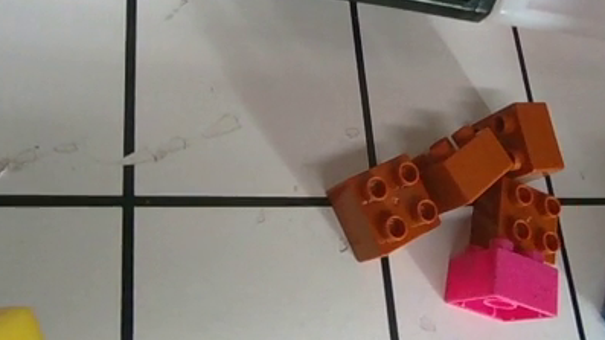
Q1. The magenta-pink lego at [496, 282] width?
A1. 4.3 centimetres

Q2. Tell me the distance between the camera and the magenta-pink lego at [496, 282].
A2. 22.5 centimetres

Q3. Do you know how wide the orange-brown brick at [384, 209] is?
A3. 3.7 centimetres

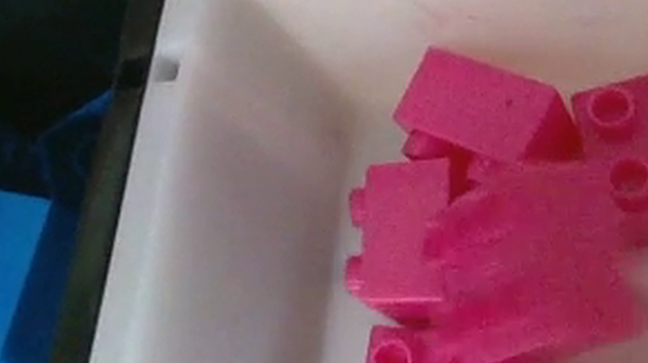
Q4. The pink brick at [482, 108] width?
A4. 1.9 centimetres

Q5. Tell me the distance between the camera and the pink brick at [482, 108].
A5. 19.0 centimetres

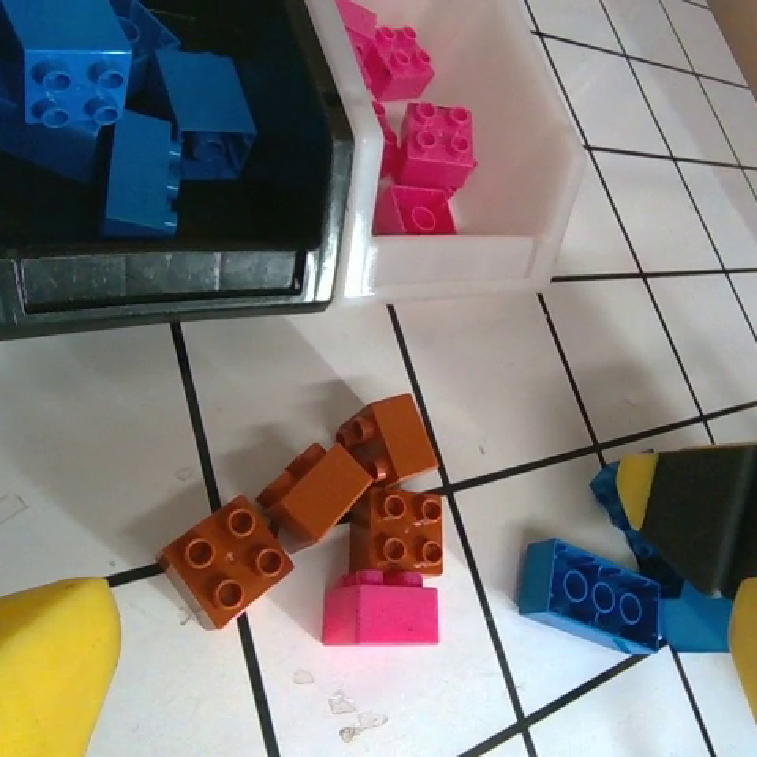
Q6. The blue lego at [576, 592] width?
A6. 3.5 centimetres

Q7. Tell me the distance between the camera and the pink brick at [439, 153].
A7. 28.8 centimetres

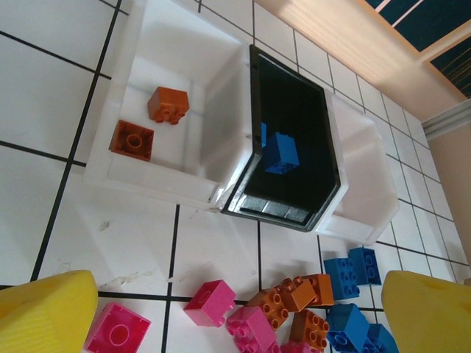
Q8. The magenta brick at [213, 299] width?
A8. 4.1 centimetres

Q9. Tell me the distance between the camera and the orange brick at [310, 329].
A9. 29.4 centimetres

